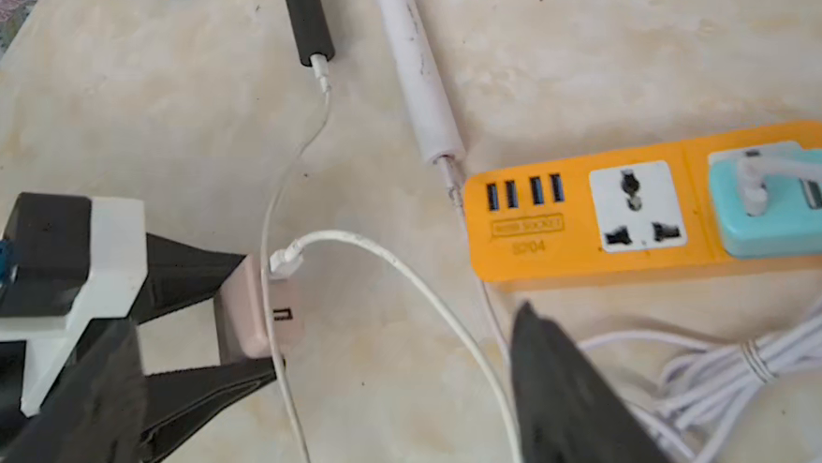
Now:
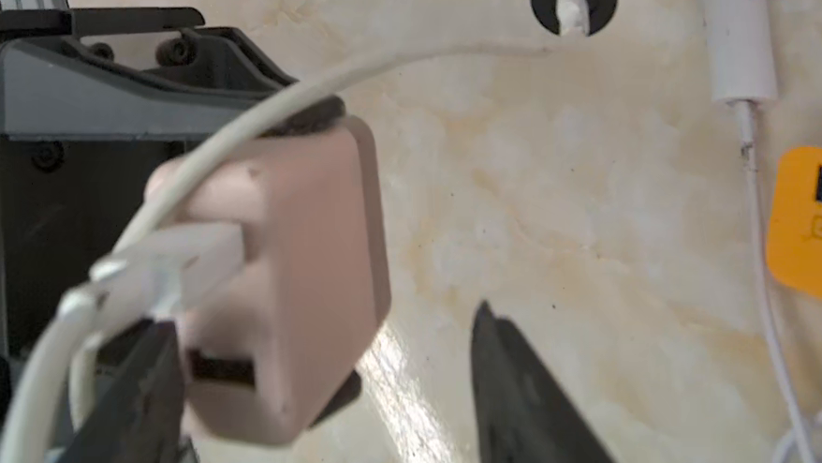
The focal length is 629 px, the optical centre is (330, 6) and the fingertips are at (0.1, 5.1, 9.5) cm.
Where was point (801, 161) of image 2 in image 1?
[476, 186]
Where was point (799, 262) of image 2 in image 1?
[492, 260]
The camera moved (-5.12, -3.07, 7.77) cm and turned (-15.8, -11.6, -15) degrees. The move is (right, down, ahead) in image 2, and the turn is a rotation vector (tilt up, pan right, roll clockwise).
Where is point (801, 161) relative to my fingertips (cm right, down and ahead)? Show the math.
In image 1: (476, 186)
Lens distortion: small
Without the rotation = (476, 186) rotated by (15.8, 11.6, 15) degrees = (576, 63)
Shift in x = 576 − 801 = -225 px
Pixels from centre = 576 − 330 = 246 px
Depth = (focal length × move right − pixels from centre × move ahead) / shift = (629 × (-5.12) − 246 × 7.77) / (-225) = (-3220.48 − 1911.42) / (-225) = -5131.9 / (-225) = 22.8 cm
Right of the camera ≈ 17.2 cm
Down from the camera ≈ 5.3 cm
From the fingertips = (right, down, depth) − fingertips = (17.2, 5.3, 22.8) − (0.1, 5.1, 9.5) = (17.1, 0.2, 13.3) cm
Would closing now pinch that exact spot? no
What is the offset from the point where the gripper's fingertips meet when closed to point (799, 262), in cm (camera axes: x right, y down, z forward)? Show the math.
In image 1: (492, 260)
Lens distortion: small
Without the rotation = (492, 260) rotated by (15.8, 11.6, 15) degrees = (567, 133)
Shift in x = 567 − 799 = -232 px
Pixels from centre = 567 − 330 = 237 px
Depth = (focal length × move right − pixels from centre × move ahead) / shift = (629 × (-5.12) − 237 × 7.77) / (-232) = (-3220.48 − 1841.49) / (-232) = -5061.97 / (-232) = 21.8 cm
Right of the camera ≈ 16.3 cm
Down from the camera ≈ 8.3 cm
From the fingertips = (right, down, depth) − fingertips = (16.3, 8.3, 21.8) − (0.1, 5.1, 9.5) = (16.2, 3.2, 12.3) cm
Would closing now pinch that exact spot? no
